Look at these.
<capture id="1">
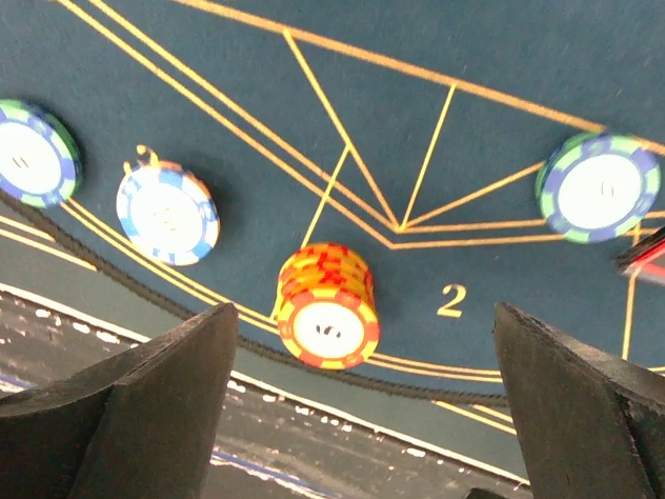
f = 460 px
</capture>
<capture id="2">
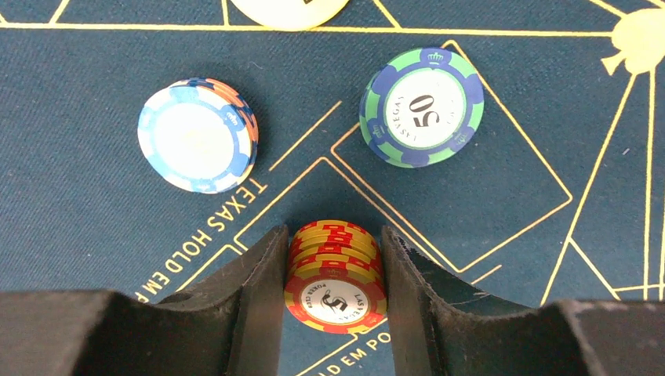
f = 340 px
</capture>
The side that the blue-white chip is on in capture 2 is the left.
